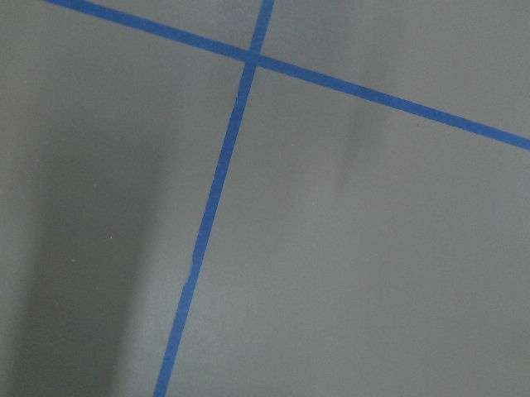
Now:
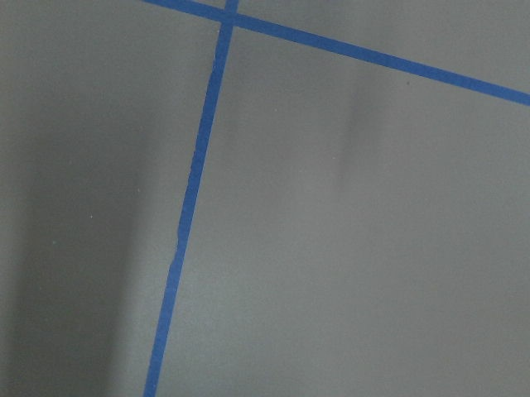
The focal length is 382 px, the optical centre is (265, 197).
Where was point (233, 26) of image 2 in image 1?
[256, 66]
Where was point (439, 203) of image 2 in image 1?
[442, 240]
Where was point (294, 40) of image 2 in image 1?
[312, 81]
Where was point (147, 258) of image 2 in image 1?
[162, 279]
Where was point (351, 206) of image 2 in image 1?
[358, 238]
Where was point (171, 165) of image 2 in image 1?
[191, 191]
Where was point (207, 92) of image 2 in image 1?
[228, 125]
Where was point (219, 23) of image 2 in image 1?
[243, 63]
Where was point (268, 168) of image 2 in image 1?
[282, 199]
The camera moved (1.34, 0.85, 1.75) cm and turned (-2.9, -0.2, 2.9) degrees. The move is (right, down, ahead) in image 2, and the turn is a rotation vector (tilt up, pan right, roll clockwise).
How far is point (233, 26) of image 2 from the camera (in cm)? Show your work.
In image 1: (256, 66)
Lens distortion: small
Corrected for the turn = (256, 66) rotated by (2.9, 0.2, -2.9) degrees = (250, 45)
Shift in y = 45 - 26 = 19 px
Pixels from centre = 45 - 197 = -152 px
Depth = (focal length · move down - pixels from centre · move ahead) / shift = (382 · 0.85 - (-152) · 1.75) / 19 = (324.7 - (-266)) / 19 = 590.7 / 19 = 31.1 cm
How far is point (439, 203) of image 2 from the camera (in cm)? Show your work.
In image 1: (442, 240)
Lens distortion: small
Corrected for the turn = (442, 240) rotated by (2.9, 0.2, -2.9) degrees = (444, 212)
Shift in y = 212 - 203 = 9 px, too small to triangulate
Depth ≈ 34.8 cm
